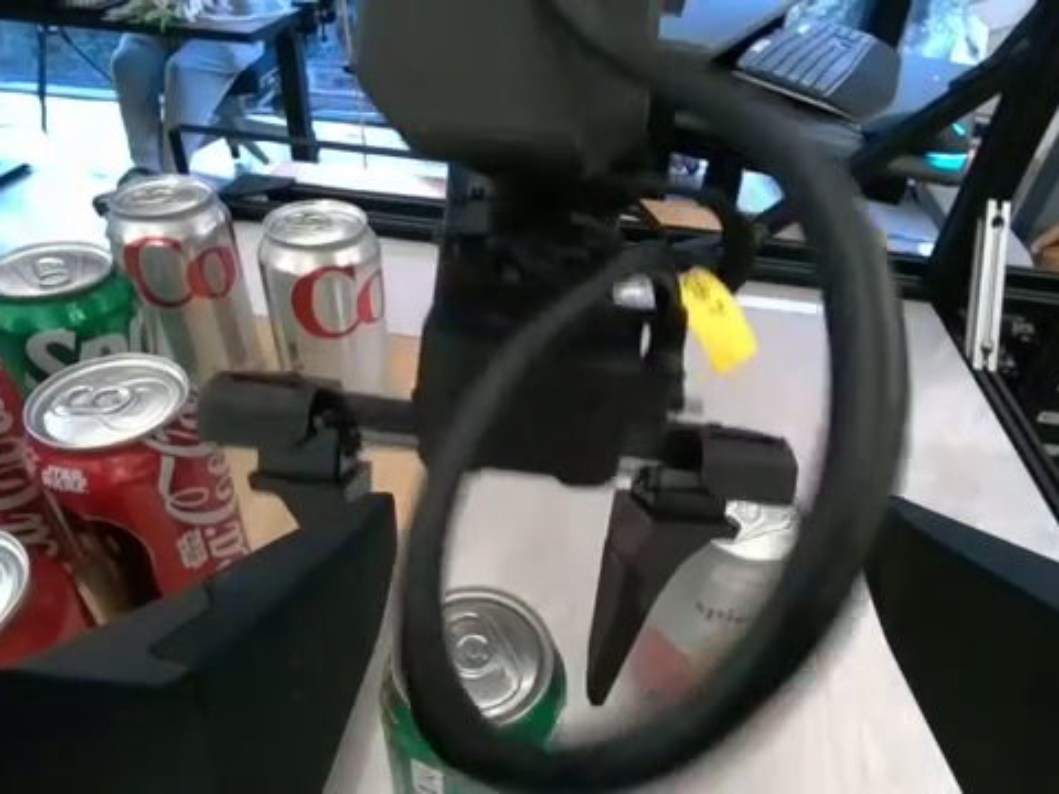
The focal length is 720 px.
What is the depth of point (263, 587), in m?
0.07
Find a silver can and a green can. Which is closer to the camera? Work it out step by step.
Silver can: at (321, 250), depth ≈ 35.8 cm
Green can: at (60, 307), depth ≈ 30.8 cm
Depths: 30.8 < 35.8
Closer: green can
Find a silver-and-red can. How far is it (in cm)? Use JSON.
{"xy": [133, 475], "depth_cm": 24.3}
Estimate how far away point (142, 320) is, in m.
0.35
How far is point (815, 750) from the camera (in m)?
0.34
